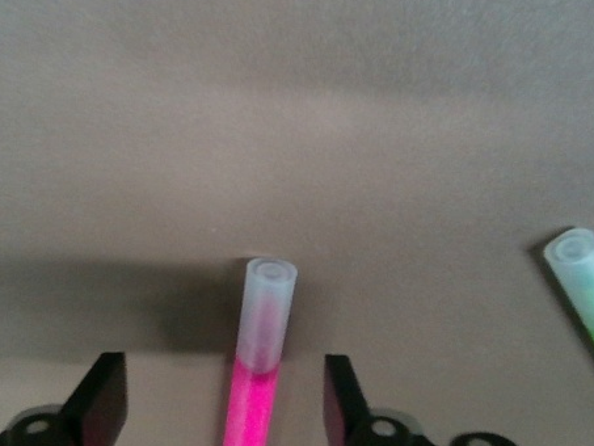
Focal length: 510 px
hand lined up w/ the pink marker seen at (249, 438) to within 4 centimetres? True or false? true
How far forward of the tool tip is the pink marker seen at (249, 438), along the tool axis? approx. 1.4 centimetres
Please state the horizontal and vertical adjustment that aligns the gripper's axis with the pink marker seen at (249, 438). 0.8 centimetres to the right / 2.2 centimetres down
